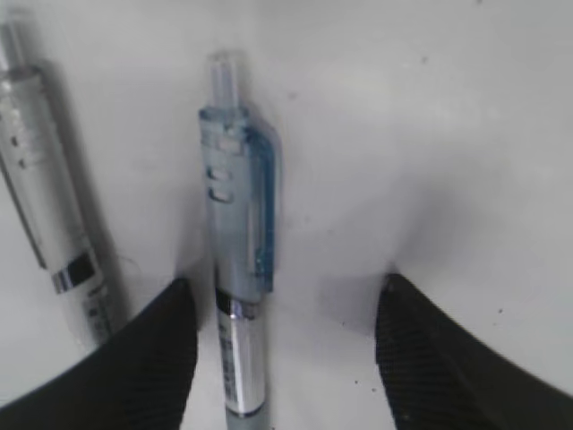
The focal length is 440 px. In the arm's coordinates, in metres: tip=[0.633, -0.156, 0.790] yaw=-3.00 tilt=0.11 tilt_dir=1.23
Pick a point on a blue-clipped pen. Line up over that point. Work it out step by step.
Blue-clipped pen: pixel (237, 270)
Spot straight below the gripper: (284, 290)
Offset right in the picture ≈ -0.011 m
Offset up in the picture ≈ 0.015 m
Picture right, in the arm's axes = (cos(yaw), sin(yaw)) = (cos(-3.00), sin(-3.00)) = (-0.990, -0.141)
Picture up, in the arm's axes = (-sin(yaw), cos(yaw)) = (0.141, -0.990)
Move = offset right * picture right + offset up * picture up = -0.011 * (-0.990, -0.141) + 0.015 * (0.141, -0.990) = (0.013, -0.013) m
Goal = tip + move = (0.633, -0.156) + (0.013, -0.013) = (0.646, -0.169) m
Length of the move = sqrt(0.013^2 + (-0.013)^2) = 0.018 m
Lined up already (within 0.02 m)? 0.018 < 0.02, so yes
